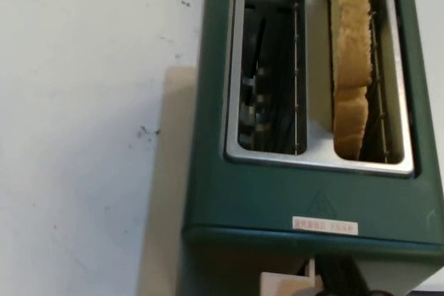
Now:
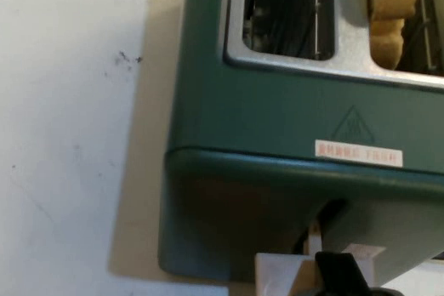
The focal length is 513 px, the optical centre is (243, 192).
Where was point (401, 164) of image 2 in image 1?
[356, 233]
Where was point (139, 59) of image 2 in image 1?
[157, 132]
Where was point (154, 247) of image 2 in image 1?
[172, 292]
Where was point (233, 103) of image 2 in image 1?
[231, 190]
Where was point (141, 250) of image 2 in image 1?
[161, 295]
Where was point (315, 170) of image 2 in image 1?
[293, 239]
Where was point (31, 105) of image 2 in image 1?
[68, 174]
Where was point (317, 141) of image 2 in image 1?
[294, 217]
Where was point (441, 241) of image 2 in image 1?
[399, 287]
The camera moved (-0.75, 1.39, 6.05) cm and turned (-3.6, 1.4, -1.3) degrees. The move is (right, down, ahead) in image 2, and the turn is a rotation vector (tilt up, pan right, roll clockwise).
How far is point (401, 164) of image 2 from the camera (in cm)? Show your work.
Same point in image 1: (356, 233)
Lens distortion: small
Corrected for the turn = (356, 233) rotated by (3.6, -1.4, 1.3) degrees = (342, 203)
Parallax in x = 342 - 401 = -59 px
Pixels from centre = 342 - 243 = 99 px
Depth = (focal length × move right - pixels from centre × move ahead) / parallax = (513 × (-0.75) - 99 × 6.05) / (-59) = (-384.75 - 598.95) / (-59) = -983.7 / (-59) = 16.7 cm
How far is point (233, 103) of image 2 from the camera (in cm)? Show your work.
Same point in image 1: (231, 190)
Lens distortion: small
Corrected for the turn = (231, 190) rotated by (3.6, -1.4, 1.3) degrees = (219, 157)
Parallax in y = 157 - 103 = 54 px
Pixels from centre = 157 - 192 = -35 px
Depth = (focal length × move down - pixels from centre × move ahead) / parallax = (513 × 1.39 - (-35) × 6.05) / 54 = (713.07 - (-211.75)) / 54 = 924.82 / 54 = 17.1 cm
